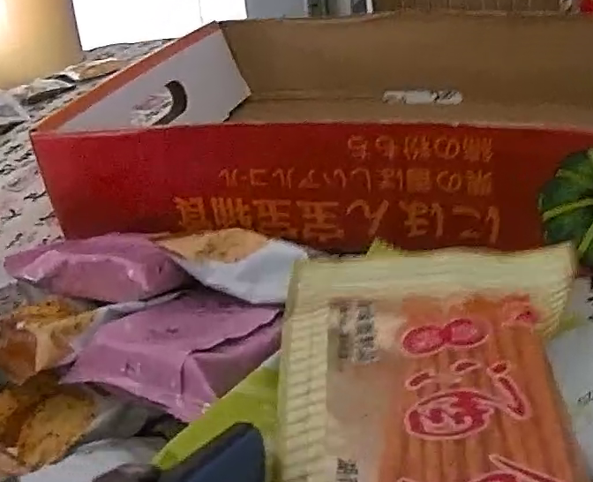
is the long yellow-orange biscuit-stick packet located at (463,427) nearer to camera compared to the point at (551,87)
Yes.
